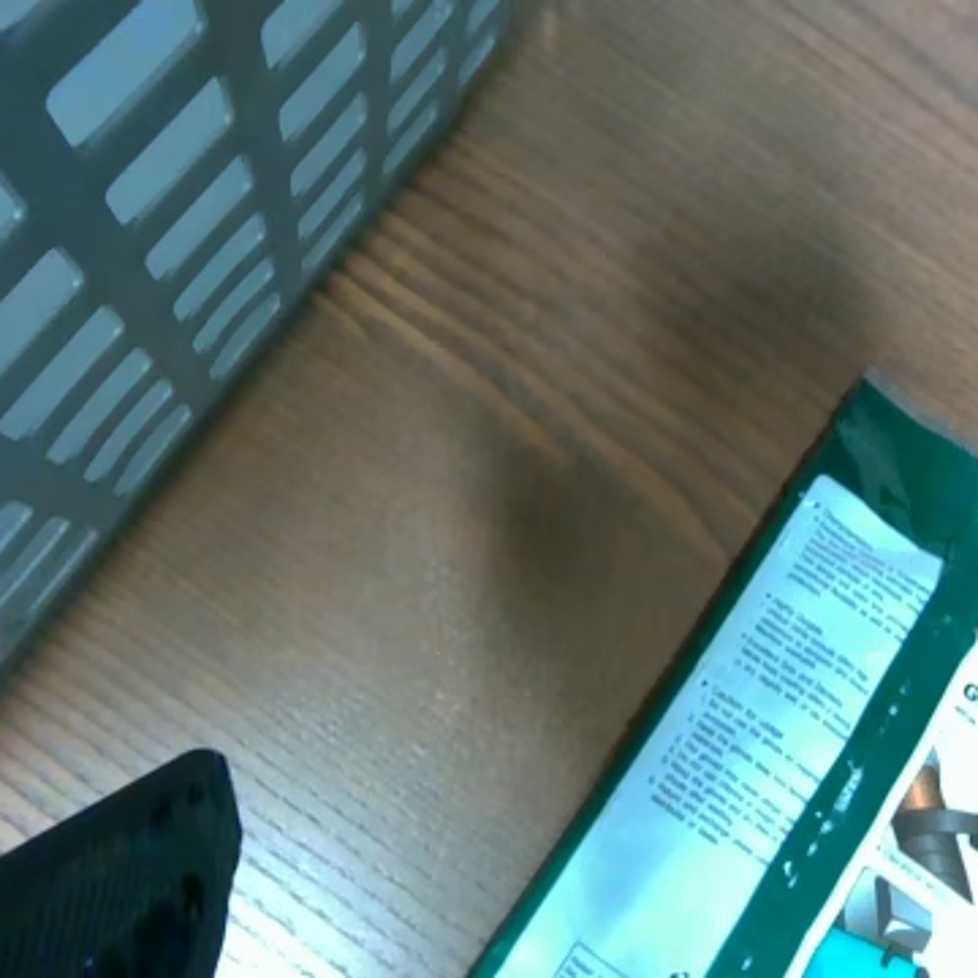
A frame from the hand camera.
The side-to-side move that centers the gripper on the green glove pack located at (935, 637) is 10.3cm to the right.
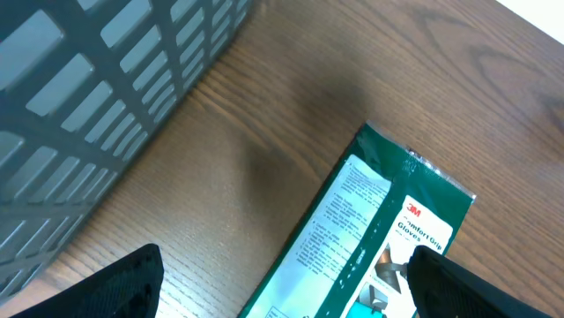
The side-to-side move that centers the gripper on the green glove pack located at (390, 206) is 10.5cm to the right.
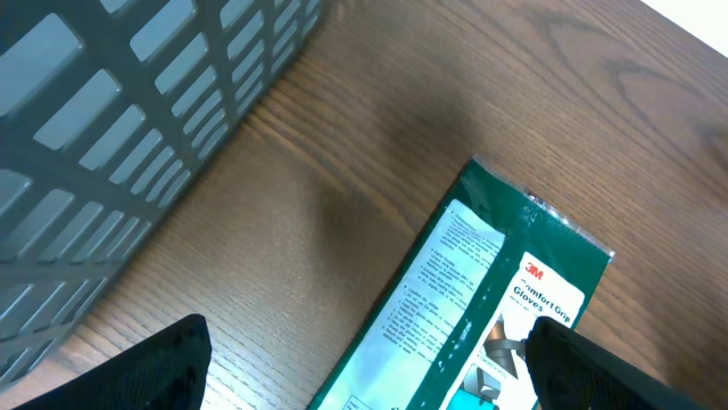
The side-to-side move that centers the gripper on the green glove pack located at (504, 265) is 10.5cm to the right.
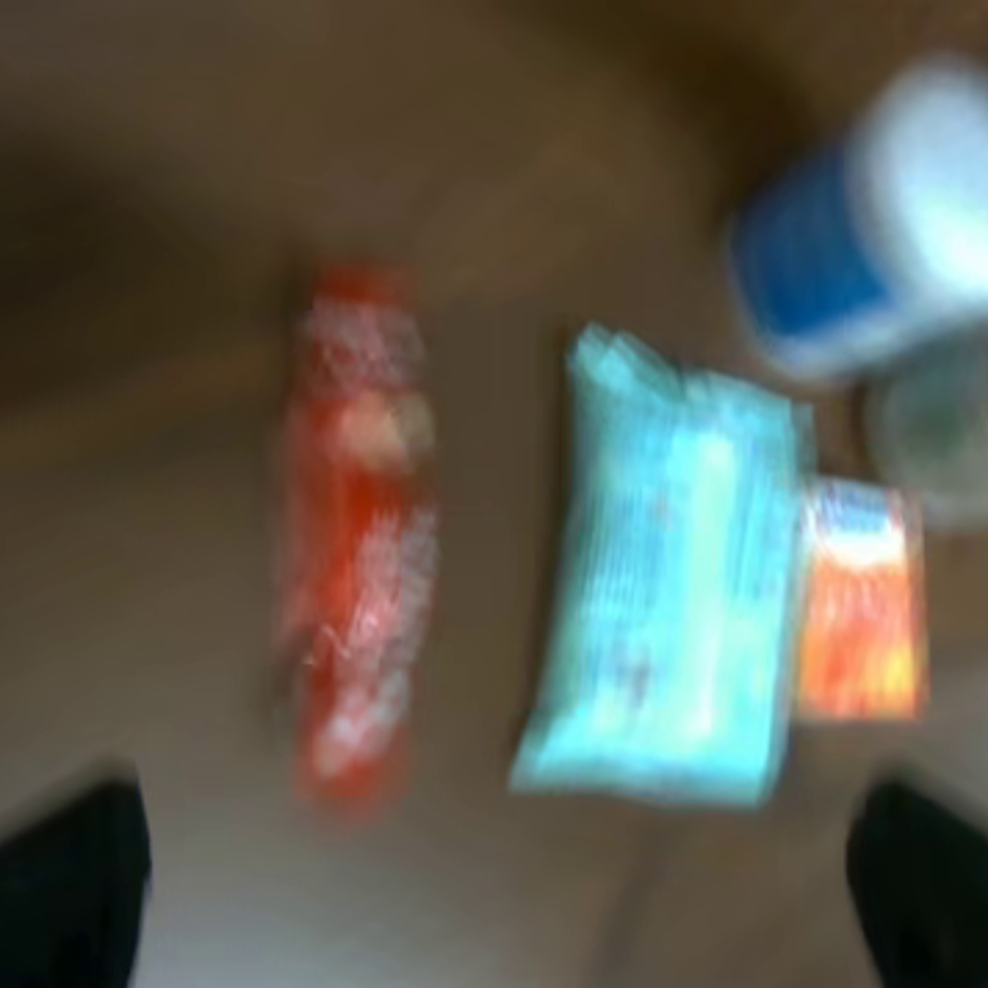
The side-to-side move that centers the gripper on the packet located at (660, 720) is 5.1cm to the right.
